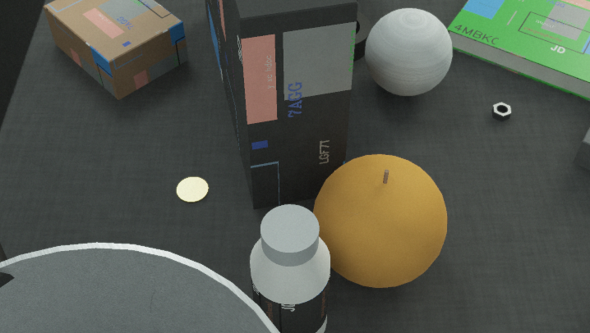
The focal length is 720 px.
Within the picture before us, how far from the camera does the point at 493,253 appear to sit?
47.4 centimetres

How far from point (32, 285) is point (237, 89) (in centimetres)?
17.2

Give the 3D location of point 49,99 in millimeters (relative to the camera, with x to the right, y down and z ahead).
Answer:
(-191, -52, 566)

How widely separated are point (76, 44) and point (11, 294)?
0.269m

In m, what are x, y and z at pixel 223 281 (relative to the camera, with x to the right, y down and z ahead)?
(-0.033, 0.052, 0.329)

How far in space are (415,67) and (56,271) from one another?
292mm

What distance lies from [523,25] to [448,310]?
0.272m

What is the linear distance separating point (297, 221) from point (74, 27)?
28.8 centimetres

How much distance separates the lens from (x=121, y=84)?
1.826 feet

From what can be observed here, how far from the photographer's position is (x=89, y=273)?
35.6cm

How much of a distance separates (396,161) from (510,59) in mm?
206

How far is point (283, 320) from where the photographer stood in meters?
0.399

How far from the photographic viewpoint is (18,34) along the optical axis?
1.467m

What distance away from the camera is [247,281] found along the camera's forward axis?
18.15 inches

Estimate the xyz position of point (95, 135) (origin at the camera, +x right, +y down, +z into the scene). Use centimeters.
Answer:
(-14.8, -2.3, 54.2)

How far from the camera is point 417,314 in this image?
1.462ft

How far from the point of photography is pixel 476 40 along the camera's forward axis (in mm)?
585

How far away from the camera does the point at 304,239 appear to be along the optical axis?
36.4 cm
